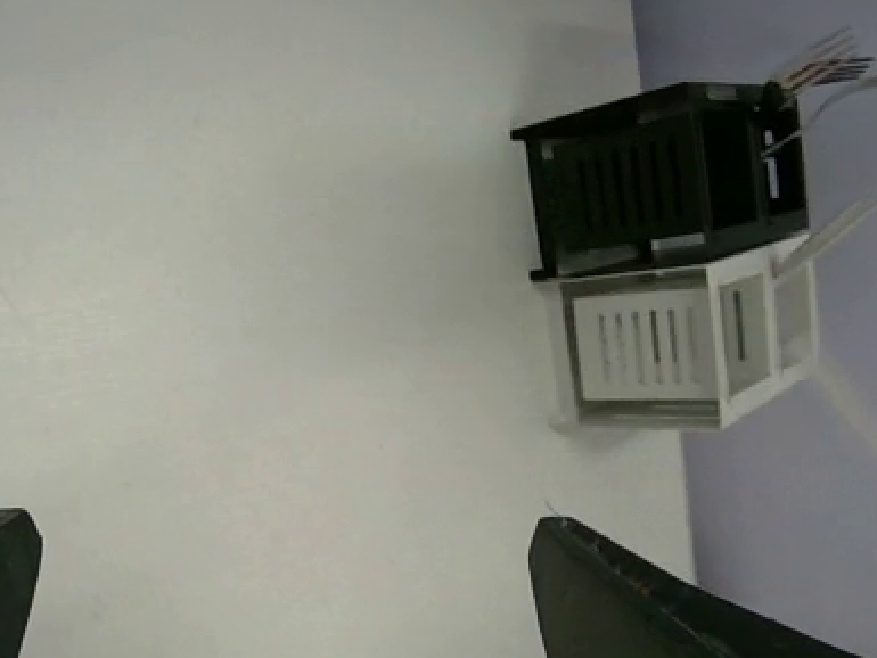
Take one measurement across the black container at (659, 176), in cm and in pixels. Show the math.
True size ≈ 11.2 cm
Edges: (651, 92), (674, 263)
Size in pixels = √((674 − 651)² + (263 − 92)²) = 173 px
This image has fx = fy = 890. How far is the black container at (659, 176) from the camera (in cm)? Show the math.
Depth = focal length × true size / size in pixels = 890 × 11.2 / 173 = 57.6 cm
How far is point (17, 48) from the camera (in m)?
0.377
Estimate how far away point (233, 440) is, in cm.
45.9
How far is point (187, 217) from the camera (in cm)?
43.7
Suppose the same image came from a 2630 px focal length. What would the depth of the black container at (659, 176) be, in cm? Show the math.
Depth = focal length × true size / size in pixels = 2630 × 11.2 / 173 = 170.3 cm
